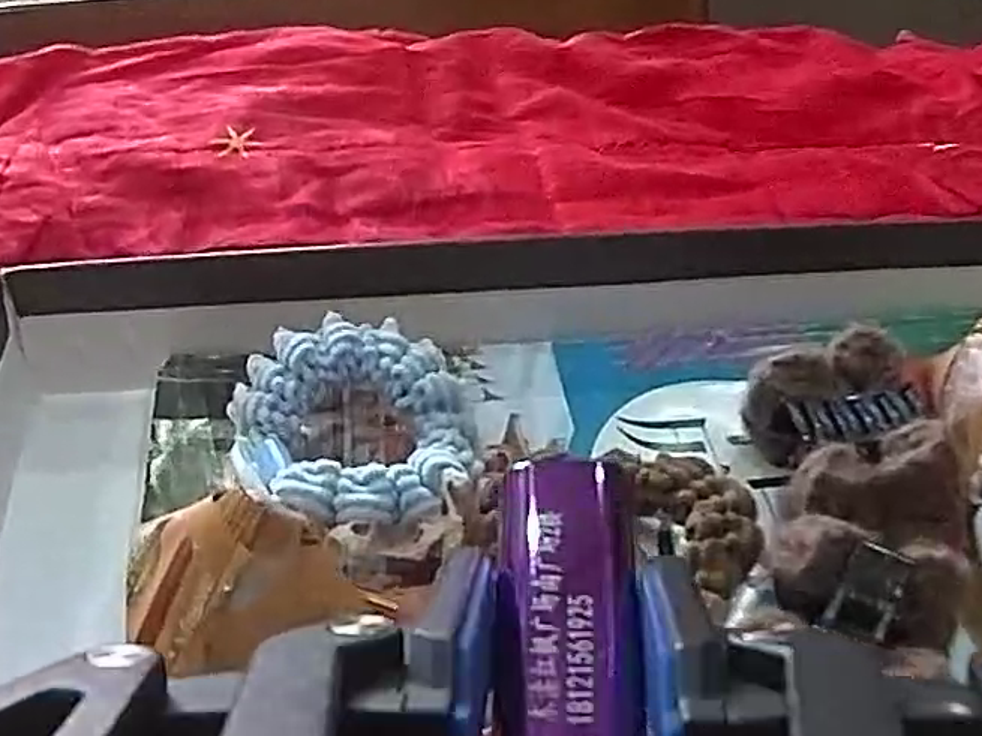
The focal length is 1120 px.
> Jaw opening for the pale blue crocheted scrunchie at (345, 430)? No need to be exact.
6 centimetres
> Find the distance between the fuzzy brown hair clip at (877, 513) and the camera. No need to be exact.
23 centimetres
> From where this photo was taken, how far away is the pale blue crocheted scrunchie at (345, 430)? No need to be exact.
26 centimetres
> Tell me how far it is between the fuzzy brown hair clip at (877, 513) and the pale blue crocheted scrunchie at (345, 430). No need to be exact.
12 centimetres
